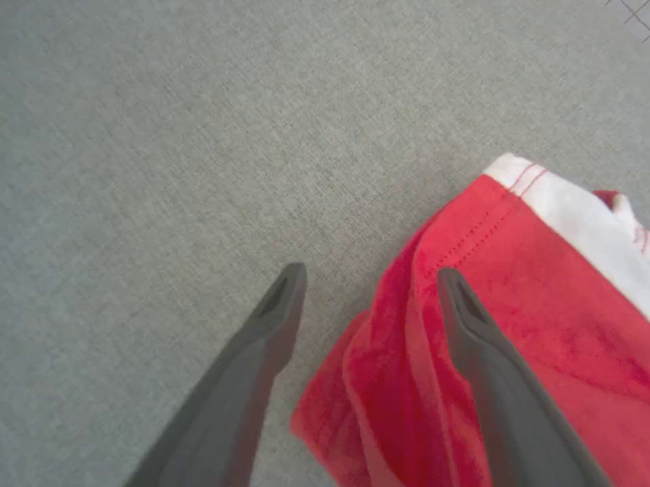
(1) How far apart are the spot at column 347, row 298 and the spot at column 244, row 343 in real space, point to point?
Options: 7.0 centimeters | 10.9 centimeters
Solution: 7.0 centimeters
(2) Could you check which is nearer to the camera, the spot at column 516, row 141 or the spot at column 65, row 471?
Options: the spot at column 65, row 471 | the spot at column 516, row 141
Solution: the spot at column 65, row 471
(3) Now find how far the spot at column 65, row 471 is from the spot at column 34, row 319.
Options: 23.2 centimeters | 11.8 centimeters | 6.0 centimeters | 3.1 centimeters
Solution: 6.0 centimeters
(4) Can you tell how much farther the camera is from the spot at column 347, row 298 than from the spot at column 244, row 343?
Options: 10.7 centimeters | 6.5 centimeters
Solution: 6.5 centimeters
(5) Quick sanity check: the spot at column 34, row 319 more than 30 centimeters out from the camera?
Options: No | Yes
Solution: No
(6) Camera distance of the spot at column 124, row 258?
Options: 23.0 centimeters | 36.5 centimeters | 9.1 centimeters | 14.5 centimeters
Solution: 14.5 centimeters
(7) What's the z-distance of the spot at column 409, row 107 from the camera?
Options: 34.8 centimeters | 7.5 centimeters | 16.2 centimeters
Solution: 16.2 centimeters
